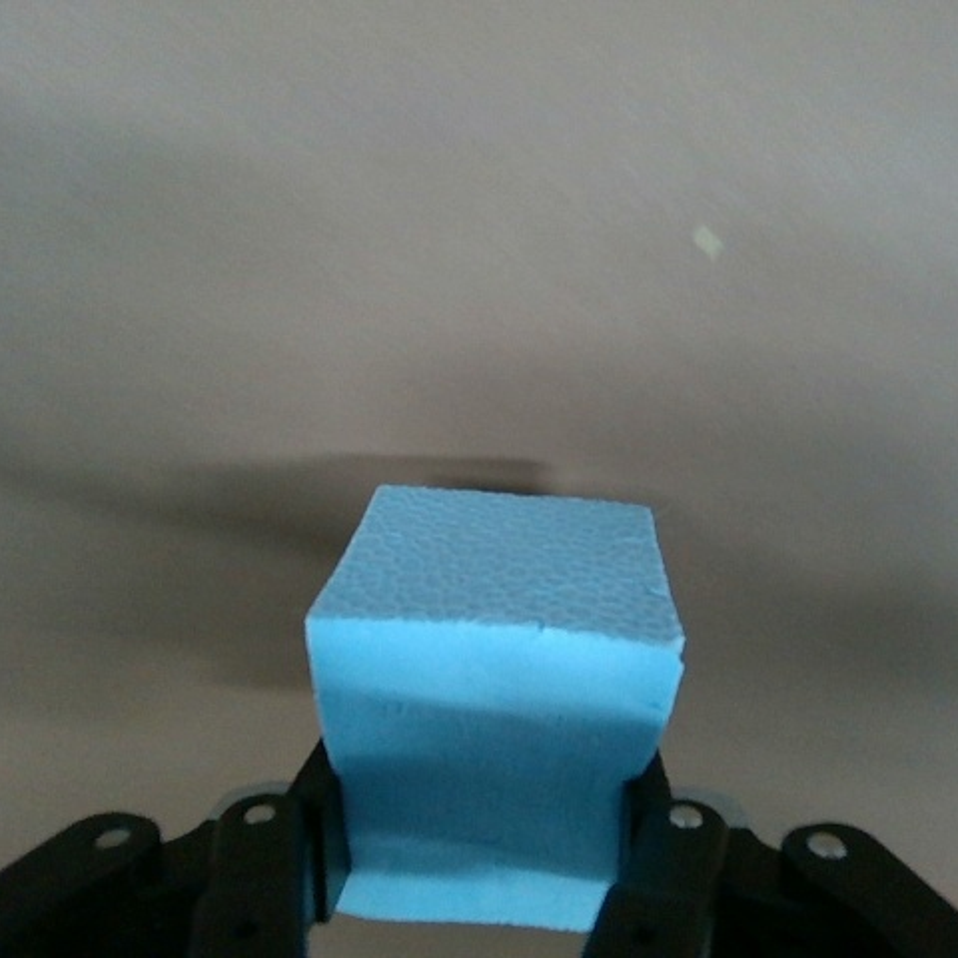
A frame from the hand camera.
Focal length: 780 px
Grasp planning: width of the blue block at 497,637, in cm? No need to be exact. 5cm.
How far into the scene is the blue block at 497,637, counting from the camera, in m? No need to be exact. 0.11m.
